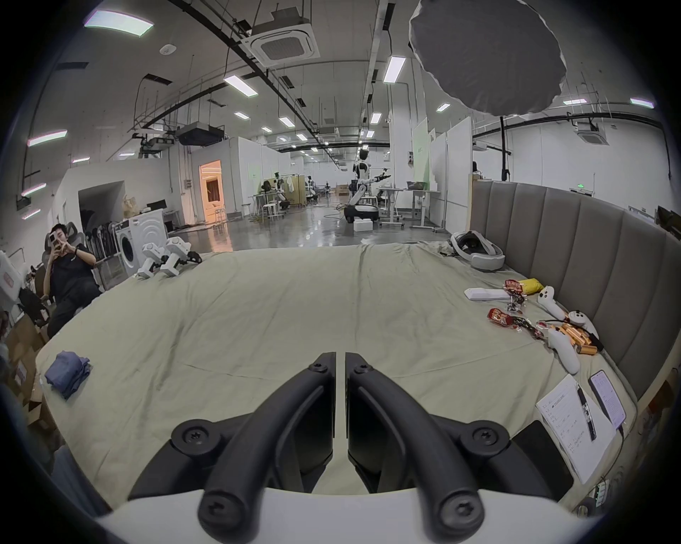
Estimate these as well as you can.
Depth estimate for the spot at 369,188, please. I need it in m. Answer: About 4.20m.
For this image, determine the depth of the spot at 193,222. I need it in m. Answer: Maybe 6.07m.
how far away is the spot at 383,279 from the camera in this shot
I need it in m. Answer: Estimated at 0.64m.
